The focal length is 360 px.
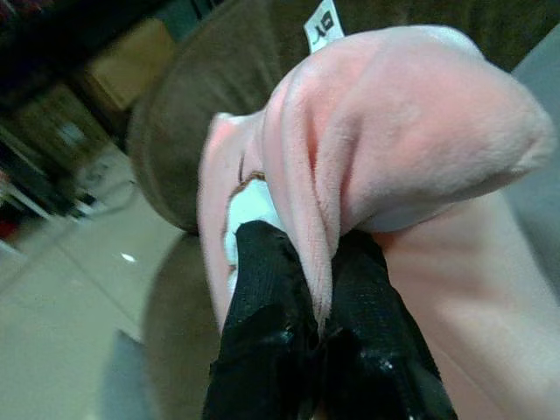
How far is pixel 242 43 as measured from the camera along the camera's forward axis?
1.888 feet

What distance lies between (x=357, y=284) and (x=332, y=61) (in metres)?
0.044

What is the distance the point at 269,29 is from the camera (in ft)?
1.848

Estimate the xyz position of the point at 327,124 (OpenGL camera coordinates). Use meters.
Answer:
(0.009, 0.016, -0.067)

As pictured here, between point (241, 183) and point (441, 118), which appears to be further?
point (241, 183)

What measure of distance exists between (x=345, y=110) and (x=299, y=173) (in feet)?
0.048

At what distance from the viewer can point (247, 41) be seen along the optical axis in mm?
574

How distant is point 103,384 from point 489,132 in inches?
28.69

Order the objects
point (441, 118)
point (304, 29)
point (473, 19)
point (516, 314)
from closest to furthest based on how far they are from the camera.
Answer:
point (441, 118) < point (516, 314) < point (473, 19) < point (304, 29)

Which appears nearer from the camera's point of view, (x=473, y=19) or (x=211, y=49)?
(x=473, y=19)

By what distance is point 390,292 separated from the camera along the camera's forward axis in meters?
0.064

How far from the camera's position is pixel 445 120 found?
0.199ft

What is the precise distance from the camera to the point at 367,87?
66 mm

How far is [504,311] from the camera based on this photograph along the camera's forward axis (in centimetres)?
10.4

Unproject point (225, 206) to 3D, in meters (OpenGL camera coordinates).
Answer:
(-0.021, 0.001, -0.135)

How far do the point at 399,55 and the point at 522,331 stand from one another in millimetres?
87

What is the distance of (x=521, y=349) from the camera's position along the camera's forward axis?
0.100 metres

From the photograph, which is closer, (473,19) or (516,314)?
(516,314)

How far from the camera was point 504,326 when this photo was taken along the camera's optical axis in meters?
0.102

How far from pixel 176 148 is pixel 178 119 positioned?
0.049 metres

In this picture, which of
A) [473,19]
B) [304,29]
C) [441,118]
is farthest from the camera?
[304,29]

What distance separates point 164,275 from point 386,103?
2.247 ft

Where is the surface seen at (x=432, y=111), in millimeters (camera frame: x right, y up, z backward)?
(26, 17, -62)
